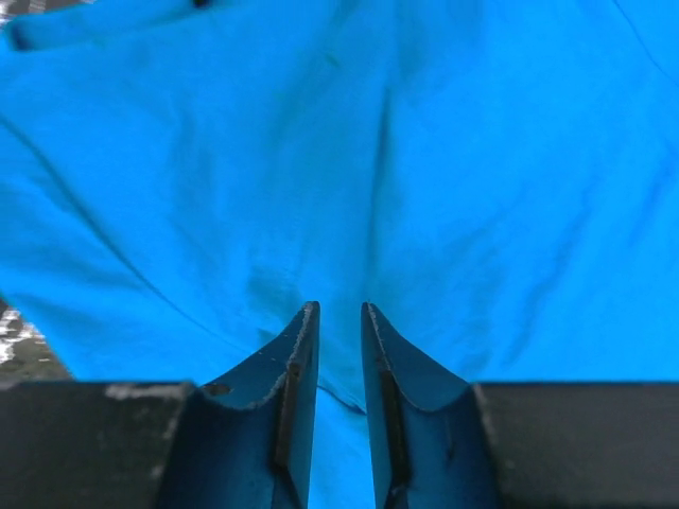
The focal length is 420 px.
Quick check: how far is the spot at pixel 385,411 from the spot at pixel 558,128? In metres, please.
0.190 metres

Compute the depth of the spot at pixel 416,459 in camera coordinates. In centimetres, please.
5.6 centimetres

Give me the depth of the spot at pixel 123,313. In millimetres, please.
180 millimetres

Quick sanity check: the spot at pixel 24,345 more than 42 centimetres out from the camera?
no

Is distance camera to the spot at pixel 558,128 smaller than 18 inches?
yes

